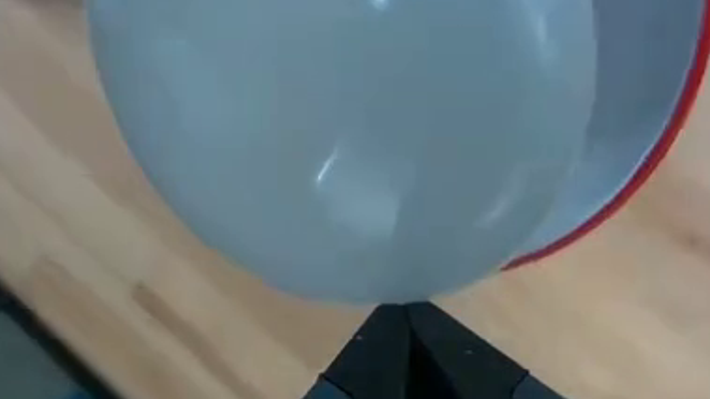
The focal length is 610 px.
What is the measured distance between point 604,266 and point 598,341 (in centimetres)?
3.5

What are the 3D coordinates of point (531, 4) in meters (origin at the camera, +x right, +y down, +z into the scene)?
(0.023, -0.026, 0.081)

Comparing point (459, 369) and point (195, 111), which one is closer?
point (459, 369)

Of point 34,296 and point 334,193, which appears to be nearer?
point 334,193

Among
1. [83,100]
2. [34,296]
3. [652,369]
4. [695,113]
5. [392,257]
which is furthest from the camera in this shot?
[34,296]

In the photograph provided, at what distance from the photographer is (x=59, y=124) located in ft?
1.098

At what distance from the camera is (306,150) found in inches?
3.89

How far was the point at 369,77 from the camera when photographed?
92mm

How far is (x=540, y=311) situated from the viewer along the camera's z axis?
0.868 feet

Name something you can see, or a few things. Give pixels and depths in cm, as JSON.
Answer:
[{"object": "lightbulb", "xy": [338, 87], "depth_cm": 9.4}]

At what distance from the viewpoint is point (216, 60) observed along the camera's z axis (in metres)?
0.101

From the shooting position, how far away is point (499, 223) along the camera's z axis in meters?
0.092

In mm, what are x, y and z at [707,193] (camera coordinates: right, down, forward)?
(135, -2, 230)

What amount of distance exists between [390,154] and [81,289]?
12.61 inches

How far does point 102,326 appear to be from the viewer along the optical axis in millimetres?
361

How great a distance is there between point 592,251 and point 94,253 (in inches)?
10.50

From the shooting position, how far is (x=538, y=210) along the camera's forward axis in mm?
92

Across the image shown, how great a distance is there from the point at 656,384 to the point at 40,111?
338 millimetres
